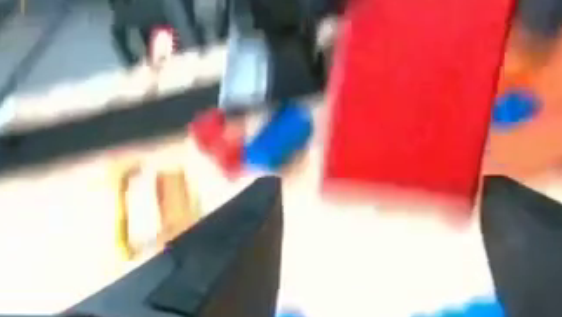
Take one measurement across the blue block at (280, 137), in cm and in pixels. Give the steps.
Physical size ≈ 7.2 cm
Opposite edges: (252, 166), (306, 112)
Apparent size = √((306 − 252)² + (166 − 112)²) = 76 px
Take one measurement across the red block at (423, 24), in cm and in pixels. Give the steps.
Physical size ≈ 2.8 cm
Opposite edges: (344, 13), (504, 37)
Apparent size = √((504 − 344)² + (37 − 13)²) = 162 px
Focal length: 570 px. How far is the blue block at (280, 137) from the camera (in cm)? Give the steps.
Depth = focal length × physical size / apparent size = 570 × 7.2 / 76 = 54.0 cm
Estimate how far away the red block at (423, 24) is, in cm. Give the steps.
Depth = focal length × physical size / apparent size = 570 × 2.8 / 162 = 9.9 cm
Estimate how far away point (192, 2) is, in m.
2.18
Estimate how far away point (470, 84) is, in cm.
10.0
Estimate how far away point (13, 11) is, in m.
4.58
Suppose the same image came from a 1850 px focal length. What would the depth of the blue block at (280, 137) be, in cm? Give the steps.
Depth = focal length × physical size / apparent size = 1850 × 7.2 / 76 = 175.3 cm
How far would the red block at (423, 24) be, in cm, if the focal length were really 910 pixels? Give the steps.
Depth = focal length × physical size / apparent size = 910 × 2.8 / 162 = 15.7 cm
